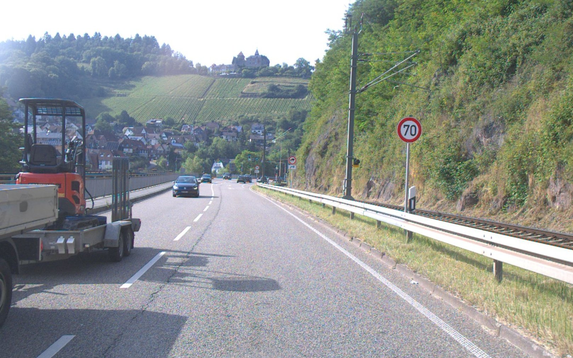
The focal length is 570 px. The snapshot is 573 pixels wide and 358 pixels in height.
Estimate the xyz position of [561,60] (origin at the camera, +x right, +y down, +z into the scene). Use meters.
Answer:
(13.19, -5.41, 27.58)

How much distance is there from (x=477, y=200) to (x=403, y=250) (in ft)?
71.0

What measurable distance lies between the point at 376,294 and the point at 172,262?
4109 mm

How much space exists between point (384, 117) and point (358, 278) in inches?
1684

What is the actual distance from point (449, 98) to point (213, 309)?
3296 cm

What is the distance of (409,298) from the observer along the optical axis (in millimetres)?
7258

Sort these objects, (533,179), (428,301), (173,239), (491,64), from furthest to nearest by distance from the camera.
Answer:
1. (491,64)
2. (533,179)
3. (173,239)
4. (428,301)

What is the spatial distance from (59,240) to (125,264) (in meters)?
2.31

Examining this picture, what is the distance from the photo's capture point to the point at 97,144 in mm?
11415

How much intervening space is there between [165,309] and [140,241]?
5.83 m

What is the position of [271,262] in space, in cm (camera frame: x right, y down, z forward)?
(-26, 143, 1020)

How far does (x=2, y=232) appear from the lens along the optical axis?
556 centimetres

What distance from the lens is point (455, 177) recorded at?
108ft

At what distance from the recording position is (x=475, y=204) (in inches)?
1194

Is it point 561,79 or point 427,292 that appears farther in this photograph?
point 561,79

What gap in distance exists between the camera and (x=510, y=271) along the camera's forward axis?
854 centimetres

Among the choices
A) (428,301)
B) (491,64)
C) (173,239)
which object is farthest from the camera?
(491,64)

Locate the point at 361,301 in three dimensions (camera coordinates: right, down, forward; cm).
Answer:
(92, 145, 711)

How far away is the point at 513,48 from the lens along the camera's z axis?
33.2 meters

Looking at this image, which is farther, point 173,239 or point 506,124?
point 506,124

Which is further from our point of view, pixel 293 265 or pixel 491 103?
pixel 491 103

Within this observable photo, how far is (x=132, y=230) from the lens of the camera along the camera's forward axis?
11.1 meters

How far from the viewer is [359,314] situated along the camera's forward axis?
6.48 meters
